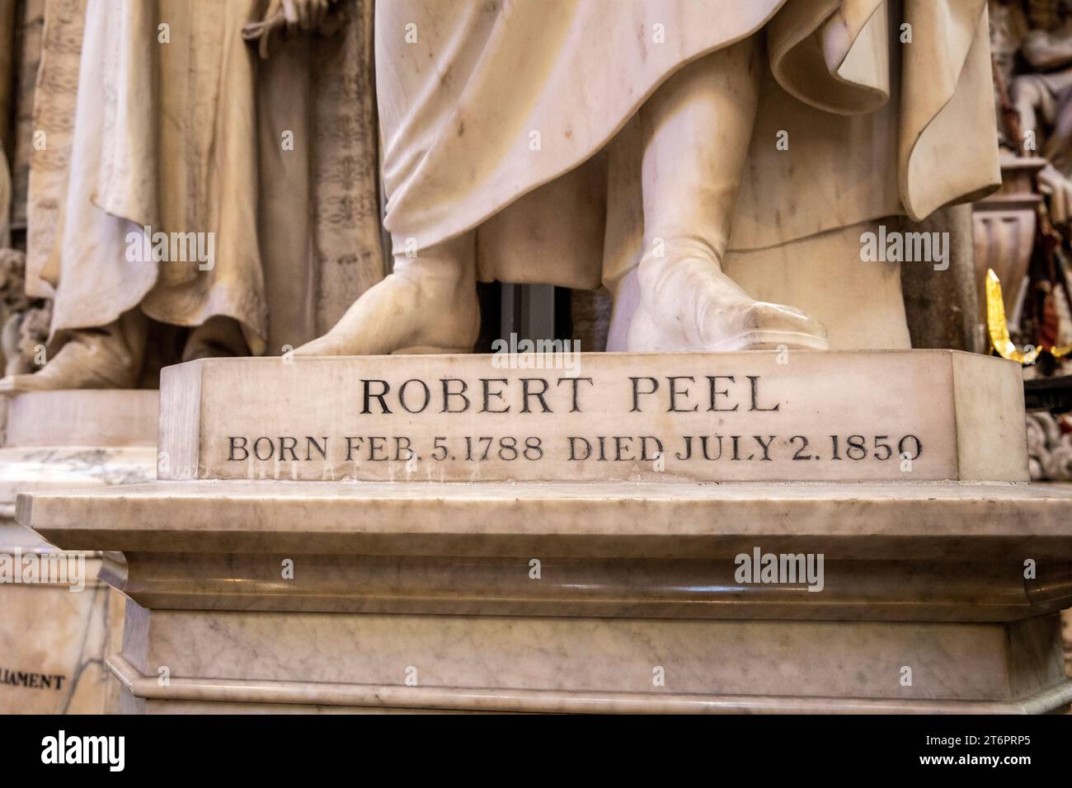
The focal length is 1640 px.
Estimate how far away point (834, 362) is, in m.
2.225
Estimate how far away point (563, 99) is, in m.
2.585
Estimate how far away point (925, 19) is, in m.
2.553
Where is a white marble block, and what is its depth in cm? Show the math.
Position in the image: (604, 421)
Opposite edges: (166, 421), (1022, 415)
Apparent span = √((1022 - 166)² + (421 - 415)²) = 856 px
Physical span ≈ 118.0 cm
Depth = focal length · physical span / apparent span = 1640 · 118.0 / 856 = 226.1 cm
